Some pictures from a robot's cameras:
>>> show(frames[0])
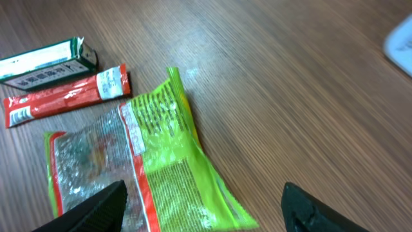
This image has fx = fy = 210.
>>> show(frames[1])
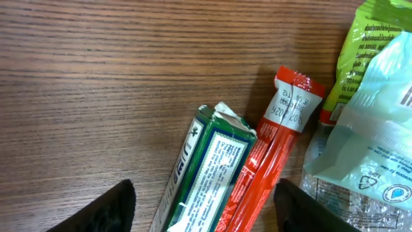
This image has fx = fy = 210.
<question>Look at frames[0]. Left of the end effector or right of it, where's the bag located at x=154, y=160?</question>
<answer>left</answer>
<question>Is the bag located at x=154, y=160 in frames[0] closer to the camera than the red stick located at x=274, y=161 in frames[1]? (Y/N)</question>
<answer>N</answer>
